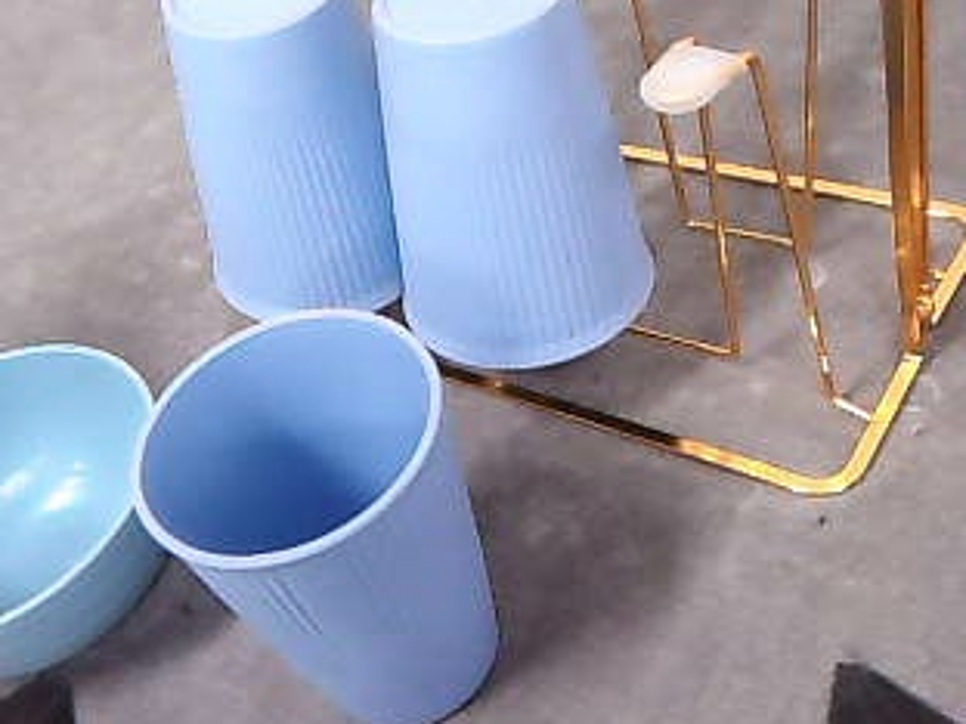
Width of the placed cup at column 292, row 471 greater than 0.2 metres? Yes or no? no
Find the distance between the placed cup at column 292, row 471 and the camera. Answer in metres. The depth is 0.401 metres.
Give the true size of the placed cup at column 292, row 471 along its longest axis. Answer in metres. I'd say 0.116 metres.
